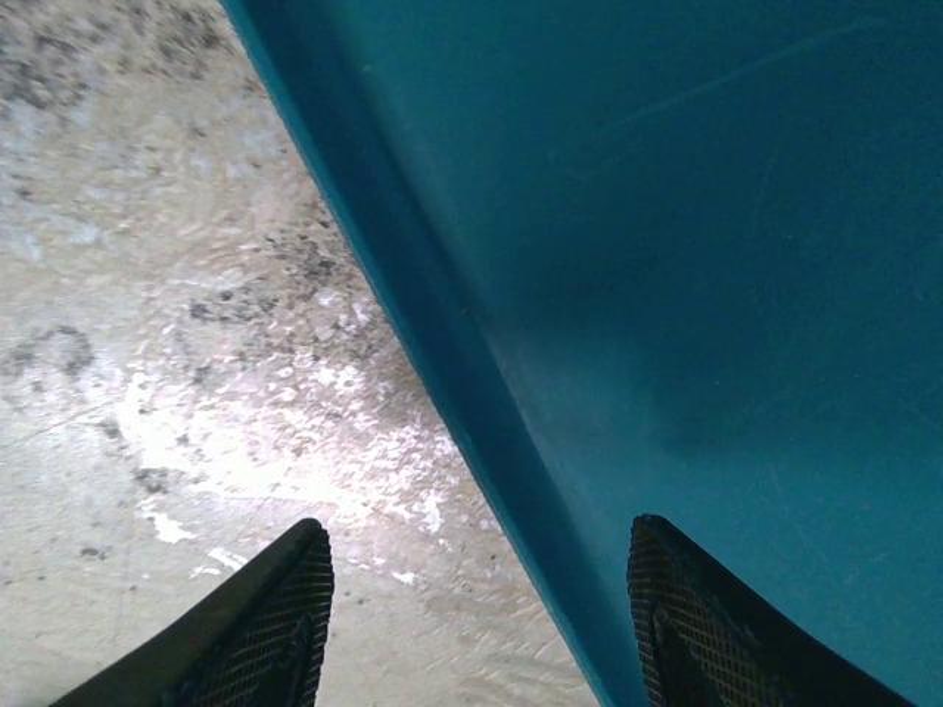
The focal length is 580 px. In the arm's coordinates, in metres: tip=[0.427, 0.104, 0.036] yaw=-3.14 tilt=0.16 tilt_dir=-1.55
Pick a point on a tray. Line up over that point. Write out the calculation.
Tray: at (643, 227)
Where the gripper would land: (481, 484)
Error right in the image ≈ 0.027 m
Error up in the image ≈ 0.050 m
Image right, in the arm's axes = (cos(yaw), sin(yaw)) = (cos(-3.14), sin(-3.14)) = (-1.000, -0.002)
Image up, in the arm's axes = (-sin(yaw), cos(yaw)) = (0.002, -1.000)
Move = error right · image right + error up · image up = 0.027 · (-1.000, -0.002) + 0.050 · (0.002, -1.000) = (-0.027, -0.050) m
Target = tip + move = (0.427, 0.104) + (-0.027, -0.050) = (0.400, 0.054) m
Length of the move = √((-0.027)² + (-0.050)²) = 0.057 m
Lined up before moving (within 0.02 m)? 0.057 ≥ 0.02, so no
